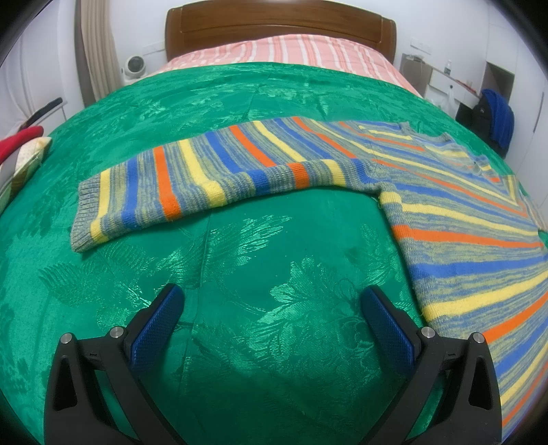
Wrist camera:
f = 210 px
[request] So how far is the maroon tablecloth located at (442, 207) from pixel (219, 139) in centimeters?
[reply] This photo doesn't show any maroon tablecloth.
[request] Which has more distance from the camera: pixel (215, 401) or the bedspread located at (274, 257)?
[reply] That's the bedspread located at (274, 257).
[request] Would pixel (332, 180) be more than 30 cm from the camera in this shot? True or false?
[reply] False.
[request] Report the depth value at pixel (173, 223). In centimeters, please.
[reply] Estimated at 12.0 cm.
